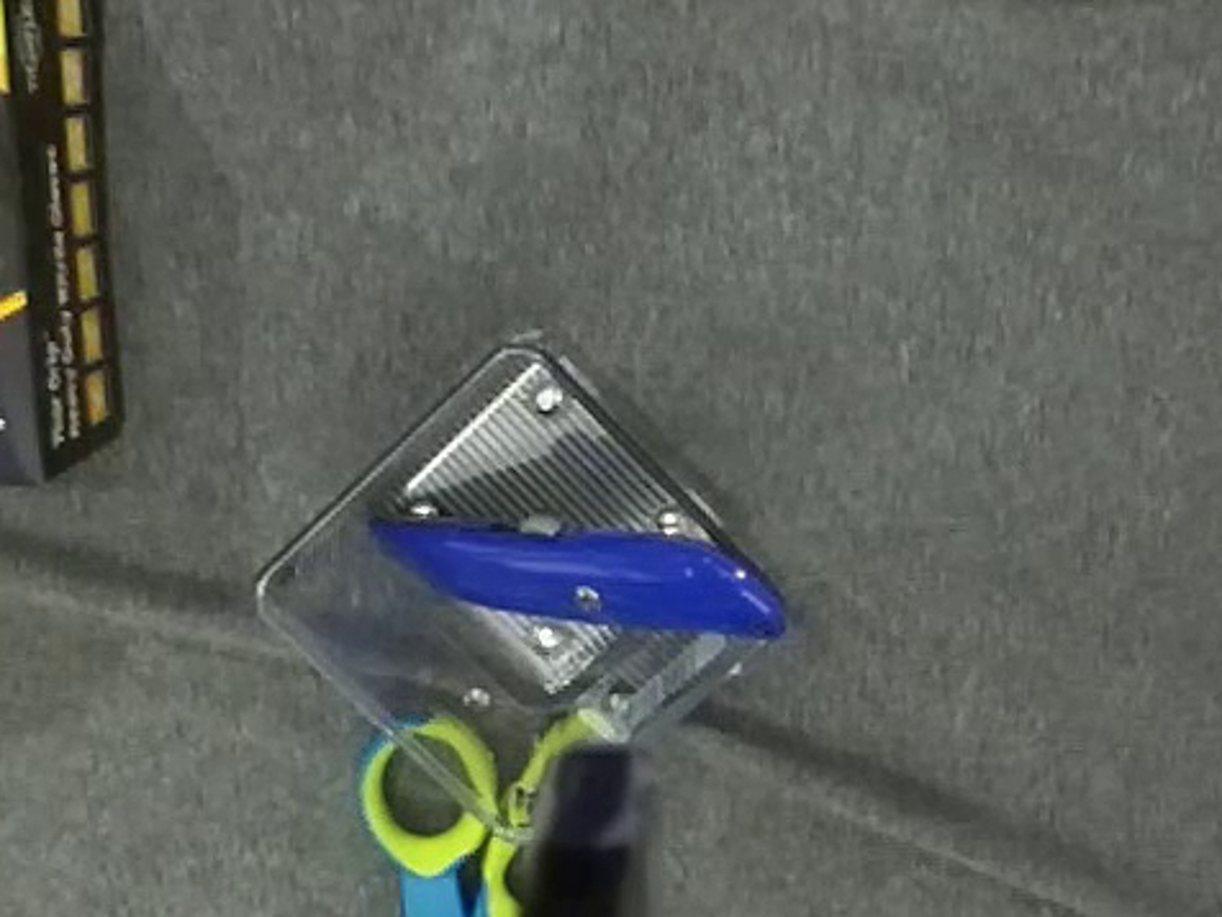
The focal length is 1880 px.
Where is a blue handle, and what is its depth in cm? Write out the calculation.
Location: (614, 579)
Edges: (388, 553), (778, 596)
Size in pixels = √((778 - 388)² + (596 - 553)²) = 392 px
Real size ≈ 11.2 cm
Depth = focal length · real size / size in pixels = 1880 · 11.2 / 392 = 53.7 cm
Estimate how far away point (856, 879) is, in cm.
58.8
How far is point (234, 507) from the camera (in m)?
0.547
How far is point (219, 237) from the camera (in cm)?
52.1
